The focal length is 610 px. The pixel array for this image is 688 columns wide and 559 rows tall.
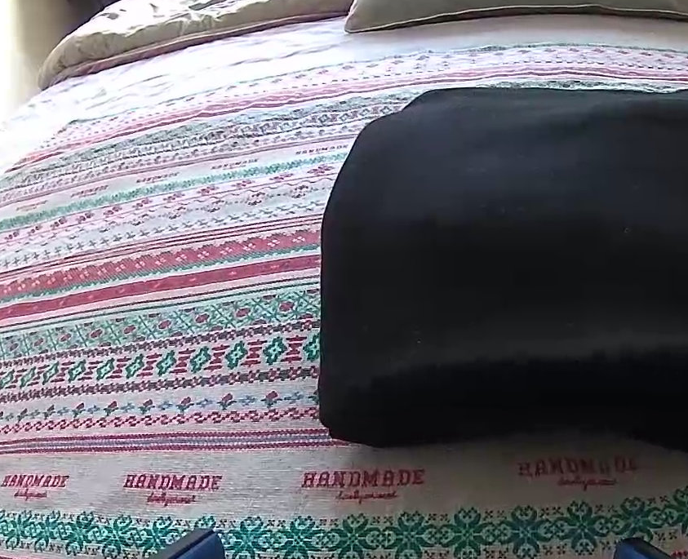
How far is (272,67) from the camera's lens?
2.361ft

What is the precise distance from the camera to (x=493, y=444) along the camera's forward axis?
16.2 cm

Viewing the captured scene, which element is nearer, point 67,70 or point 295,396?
point 295,396

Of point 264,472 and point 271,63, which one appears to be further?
point 271,63

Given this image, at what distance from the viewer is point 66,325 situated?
27.3 cm

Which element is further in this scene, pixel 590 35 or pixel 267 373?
pixel 590 35

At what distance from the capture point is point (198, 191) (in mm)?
402

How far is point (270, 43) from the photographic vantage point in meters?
0.89

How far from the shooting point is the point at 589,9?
737 millimetres

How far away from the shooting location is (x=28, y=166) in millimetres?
610

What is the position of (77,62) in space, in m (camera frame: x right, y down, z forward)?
(-0.569, -0.480, 1.147)

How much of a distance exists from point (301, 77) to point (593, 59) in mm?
305

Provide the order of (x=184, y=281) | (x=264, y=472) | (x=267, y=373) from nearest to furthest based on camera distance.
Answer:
(x=264, y=472) < (x=267, y=373) < (x=184, y=281)

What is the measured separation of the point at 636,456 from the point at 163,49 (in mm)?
1151

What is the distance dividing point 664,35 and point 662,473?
2.227 feet

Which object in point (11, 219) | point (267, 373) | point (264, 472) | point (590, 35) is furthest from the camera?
point (590, 35)

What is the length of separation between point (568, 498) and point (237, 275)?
17.8 centimetres

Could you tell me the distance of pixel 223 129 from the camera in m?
0.52

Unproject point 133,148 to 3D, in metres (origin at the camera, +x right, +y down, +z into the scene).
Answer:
(-0.197, -0.128, 0.538)

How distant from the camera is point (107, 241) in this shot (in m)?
0.37

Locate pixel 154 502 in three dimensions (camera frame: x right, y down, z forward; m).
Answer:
(-0.059, 0.064, 0.168)

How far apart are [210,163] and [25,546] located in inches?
13.25
